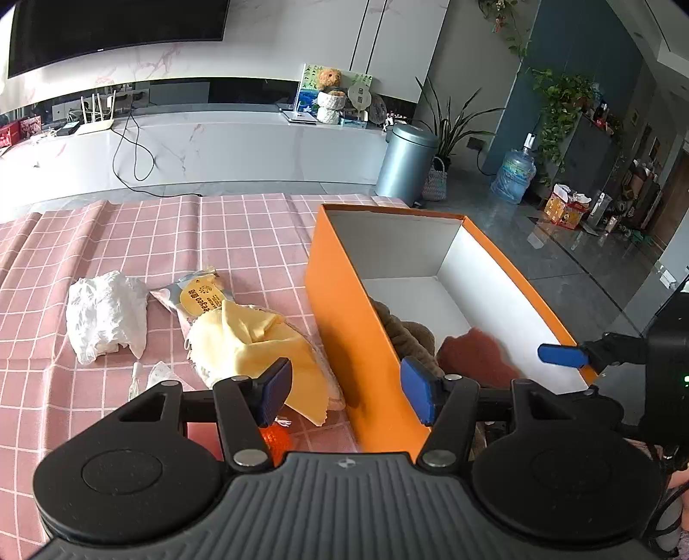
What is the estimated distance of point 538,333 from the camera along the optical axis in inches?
12.55

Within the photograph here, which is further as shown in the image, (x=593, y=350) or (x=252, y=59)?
(x=252, y=59)

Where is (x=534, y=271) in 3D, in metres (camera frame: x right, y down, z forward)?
(0.993, -0.091, 1.489)

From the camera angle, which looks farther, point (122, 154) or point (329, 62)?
point (329, 62)

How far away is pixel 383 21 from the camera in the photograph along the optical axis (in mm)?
1288

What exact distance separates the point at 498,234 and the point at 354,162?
36.16 inches

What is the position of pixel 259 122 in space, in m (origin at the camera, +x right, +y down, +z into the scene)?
(-0.403, -0.769, 1.318)

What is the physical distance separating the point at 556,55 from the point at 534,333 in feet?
8.780

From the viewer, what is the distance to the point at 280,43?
1.244 meters

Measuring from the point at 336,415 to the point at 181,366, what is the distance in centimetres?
16.2

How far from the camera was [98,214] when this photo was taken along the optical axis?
0.414 m

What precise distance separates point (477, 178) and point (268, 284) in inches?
93.46

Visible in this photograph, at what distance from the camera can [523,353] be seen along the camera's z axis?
0.340m

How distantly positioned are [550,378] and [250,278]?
38.4 centimetres

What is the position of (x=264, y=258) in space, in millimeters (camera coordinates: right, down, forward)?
(-114, -41, 438)

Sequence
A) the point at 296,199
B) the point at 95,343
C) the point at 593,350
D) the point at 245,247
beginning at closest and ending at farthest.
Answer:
the point at 593,350, the point at 95,343, the point at 245,247, the point at 296,199

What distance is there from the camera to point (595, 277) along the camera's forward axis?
5.579ft

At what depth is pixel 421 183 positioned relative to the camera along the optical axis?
1.587 meters

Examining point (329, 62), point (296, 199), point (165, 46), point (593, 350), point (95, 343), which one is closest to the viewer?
point (593, 350)

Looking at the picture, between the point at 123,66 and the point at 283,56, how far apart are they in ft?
2.746

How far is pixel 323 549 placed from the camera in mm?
40

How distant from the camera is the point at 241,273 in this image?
40.6 cm

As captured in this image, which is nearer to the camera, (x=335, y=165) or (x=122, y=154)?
(x=122, y=154)
